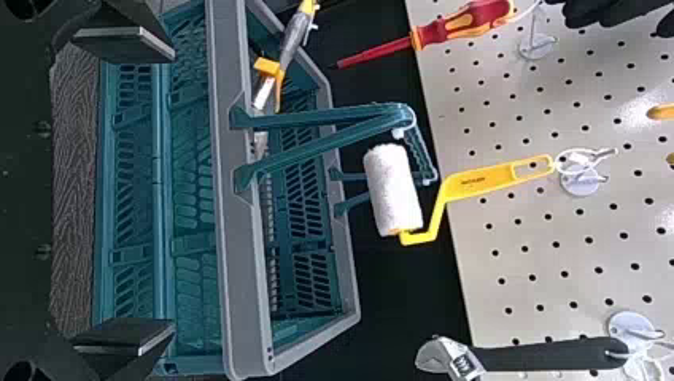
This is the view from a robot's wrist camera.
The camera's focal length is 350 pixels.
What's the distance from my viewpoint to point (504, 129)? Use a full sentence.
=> Point (504, 129) appears at a camera distance of 39.1 cm.
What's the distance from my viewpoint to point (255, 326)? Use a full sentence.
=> Point (255, 326) appears at a camera distance of 20.6 cm.
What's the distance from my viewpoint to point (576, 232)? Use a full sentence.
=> Point (576, 232) appears at a camera distance of 34.0 cm.
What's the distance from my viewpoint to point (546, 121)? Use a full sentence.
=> Point (546, 121) appears at a camera distance of 37.7 cm.
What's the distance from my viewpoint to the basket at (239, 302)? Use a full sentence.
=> The basket at (239, 302) appears at a camera distance of 21.1 cm.
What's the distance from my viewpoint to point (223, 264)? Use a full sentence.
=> Point (223, 264) appears at a camera distance of 22.0 cm.
